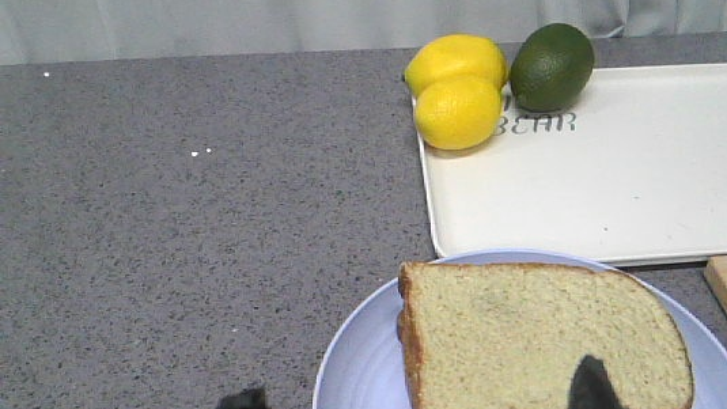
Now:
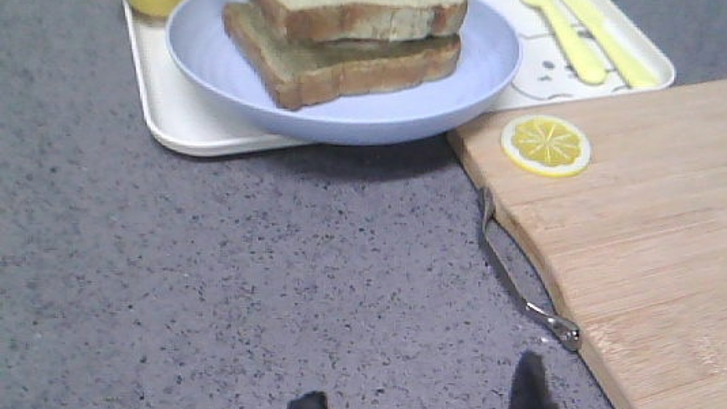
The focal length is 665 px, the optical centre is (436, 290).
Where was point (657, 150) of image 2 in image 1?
out of view
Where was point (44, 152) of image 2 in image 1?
[350, 262]
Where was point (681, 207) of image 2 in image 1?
out of view
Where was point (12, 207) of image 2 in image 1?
[326, 307]
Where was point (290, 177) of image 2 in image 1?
hidden
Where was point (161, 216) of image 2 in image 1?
hidden
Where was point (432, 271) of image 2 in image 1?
out of view
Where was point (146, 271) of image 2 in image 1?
hidden
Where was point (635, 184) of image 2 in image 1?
out of view
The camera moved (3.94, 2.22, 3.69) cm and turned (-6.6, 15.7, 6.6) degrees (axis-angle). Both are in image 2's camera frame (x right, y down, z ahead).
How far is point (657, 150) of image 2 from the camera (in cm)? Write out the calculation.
Same point in image 1: out of view, so can't triangulate
Depth: about 43.5 cm
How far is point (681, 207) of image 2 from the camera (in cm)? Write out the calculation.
Same point in image 1: out of view, so can't triangulate
Depth: about 40.0 cm
